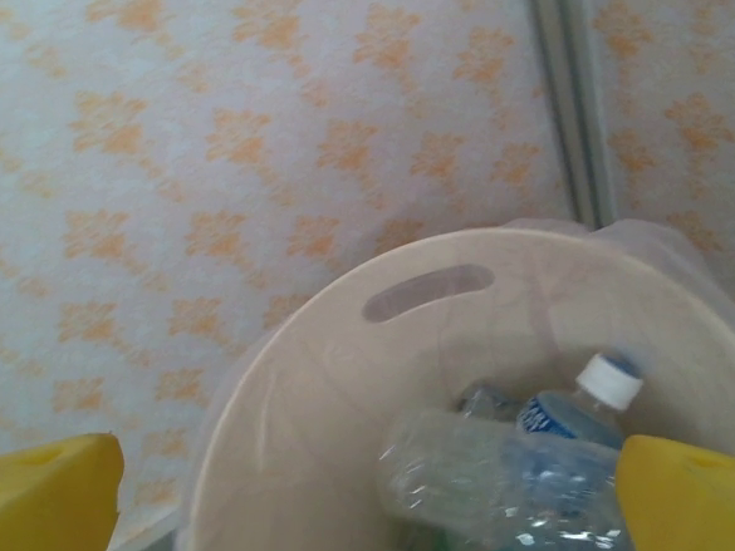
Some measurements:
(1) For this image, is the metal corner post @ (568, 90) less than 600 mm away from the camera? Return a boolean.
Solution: True
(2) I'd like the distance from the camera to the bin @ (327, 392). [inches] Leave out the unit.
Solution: 13.4
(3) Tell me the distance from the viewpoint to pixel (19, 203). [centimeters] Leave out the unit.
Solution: 36.8
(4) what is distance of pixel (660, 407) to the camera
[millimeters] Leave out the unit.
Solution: 281
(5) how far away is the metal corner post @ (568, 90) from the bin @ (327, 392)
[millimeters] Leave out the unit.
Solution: 347
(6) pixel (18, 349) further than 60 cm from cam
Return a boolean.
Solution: False
